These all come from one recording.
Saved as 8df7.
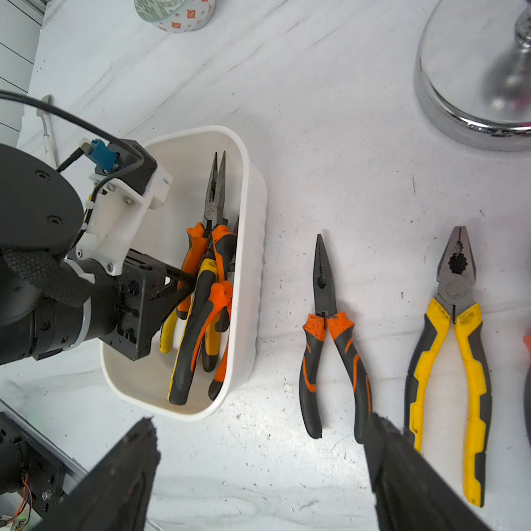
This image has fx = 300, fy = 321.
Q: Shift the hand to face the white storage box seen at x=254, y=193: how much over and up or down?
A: left 0.009 m and up 0.024 m
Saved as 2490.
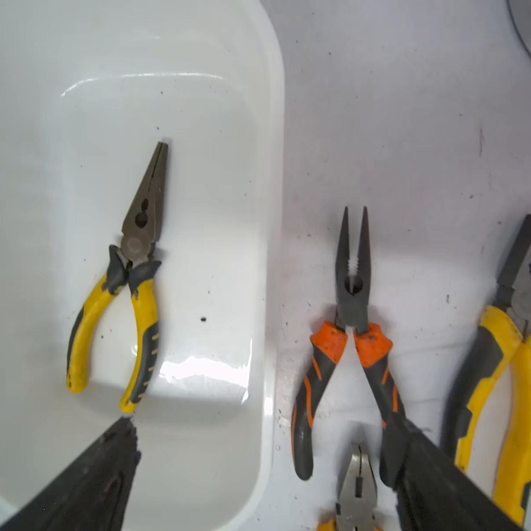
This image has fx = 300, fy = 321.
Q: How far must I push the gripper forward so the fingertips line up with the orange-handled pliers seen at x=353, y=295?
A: 0.085 m
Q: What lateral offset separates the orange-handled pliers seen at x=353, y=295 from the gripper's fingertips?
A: right 0.052 m
